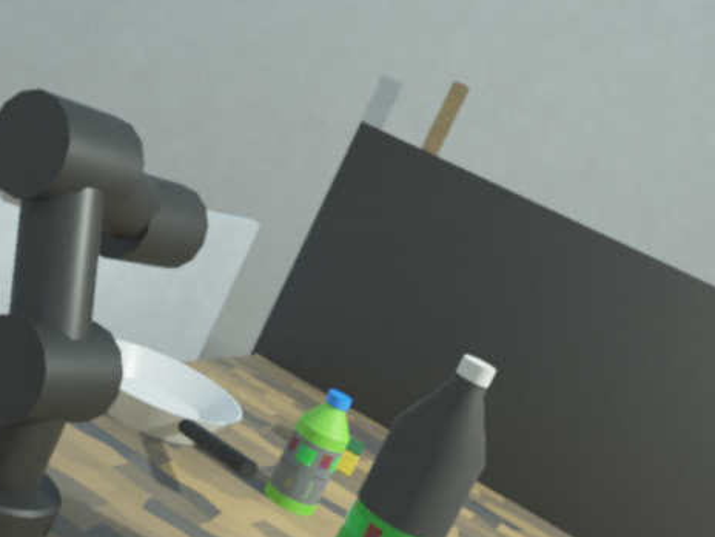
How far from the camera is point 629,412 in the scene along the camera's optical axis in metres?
1.771

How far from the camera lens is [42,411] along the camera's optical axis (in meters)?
0.856

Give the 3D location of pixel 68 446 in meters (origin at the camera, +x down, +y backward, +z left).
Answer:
(0.198, -1.144, 0.321)

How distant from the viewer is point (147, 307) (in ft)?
5.742

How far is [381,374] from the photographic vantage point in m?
1.904

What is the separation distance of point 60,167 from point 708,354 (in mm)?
1218

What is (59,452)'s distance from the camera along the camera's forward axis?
1116 millimetres

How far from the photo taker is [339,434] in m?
1.277

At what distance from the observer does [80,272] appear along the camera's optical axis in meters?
0.891

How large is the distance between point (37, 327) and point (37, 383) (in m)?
0.046

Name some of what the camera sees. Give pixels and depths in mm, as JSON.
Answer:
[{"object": "bottle", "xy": [310, 455], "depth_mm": 1269}, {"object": "pan", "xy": [182, 398], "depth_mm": 1478}]

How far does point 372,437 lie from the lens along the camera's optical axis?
70.71 inches

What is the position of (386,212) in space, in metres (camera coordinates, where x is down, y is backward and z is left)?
(-0.102, -1.912, -0.051)
